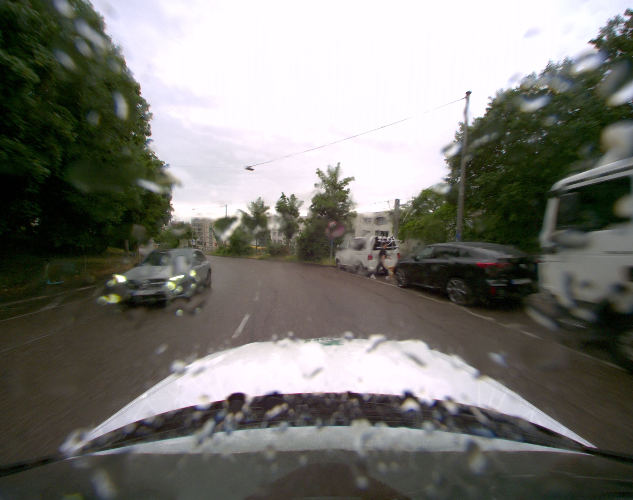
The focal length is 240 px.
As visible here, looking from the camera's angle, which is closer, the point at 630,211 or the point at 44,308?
the point at 630,211

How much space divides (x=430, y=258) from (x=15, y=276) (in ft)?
54.3

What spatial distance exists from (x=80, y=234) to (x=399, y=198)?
76.1 feet

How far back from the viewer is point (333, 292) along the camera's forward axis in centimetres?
805

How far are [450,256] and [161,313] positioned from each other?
8.14 m

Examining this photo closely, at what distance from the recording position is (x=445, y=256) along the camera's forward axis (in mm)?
6663

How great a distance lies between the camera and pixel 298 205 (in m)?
25.5

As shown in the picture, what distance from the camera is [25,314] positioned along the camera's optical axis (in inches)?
251

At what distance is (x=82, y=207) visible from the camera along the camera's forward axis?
9.77 m

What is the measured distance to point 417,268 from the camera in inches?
297

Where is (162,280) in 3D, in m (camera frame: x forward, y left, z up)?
(6.88, 4.59, -0.92)

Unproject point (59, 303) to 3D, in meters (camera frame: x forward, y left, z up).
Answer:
(7.62, 8.42, -1.74)

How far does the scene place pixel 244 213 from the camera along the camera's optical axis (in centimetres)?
3099

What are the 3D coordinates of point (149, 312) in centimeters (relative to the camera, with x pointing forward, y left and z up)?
(653, 473, -175)

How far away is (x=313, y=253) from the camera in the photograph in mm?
20797

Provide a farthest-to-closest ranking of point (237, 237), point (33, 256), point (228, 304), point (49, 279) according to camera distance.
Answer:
point (237, 237), point (33, 256), point (49, 279), point (228, 304)

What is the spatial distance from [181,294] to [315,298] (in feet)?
13.2

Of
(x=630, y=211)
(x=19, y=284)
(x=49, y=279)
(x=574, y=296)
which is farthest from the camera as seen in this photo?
(x=49, y=279)

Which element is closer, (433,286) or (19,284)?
(433,286)

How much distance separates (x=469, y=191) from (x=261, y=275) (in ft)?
69.6

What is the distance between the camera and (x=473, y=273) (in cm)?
548

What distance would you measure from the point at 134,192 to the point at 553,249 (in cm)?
1427

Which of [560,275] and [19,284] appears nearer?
[560,275]
